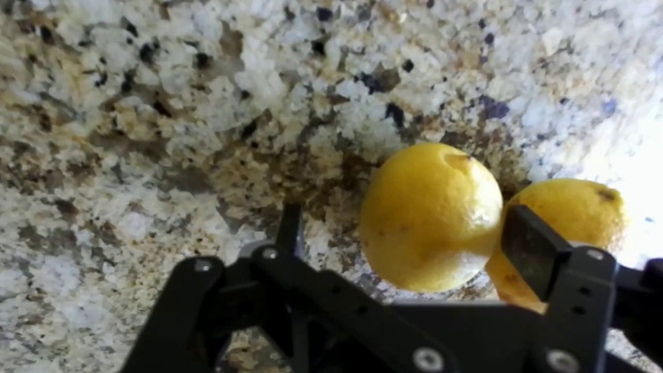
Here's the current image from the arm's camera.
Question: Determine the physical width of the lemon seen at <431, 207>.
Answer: about 5.3 centimetres

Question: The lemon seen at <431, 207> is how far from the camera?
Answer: about 13.6 centimetres

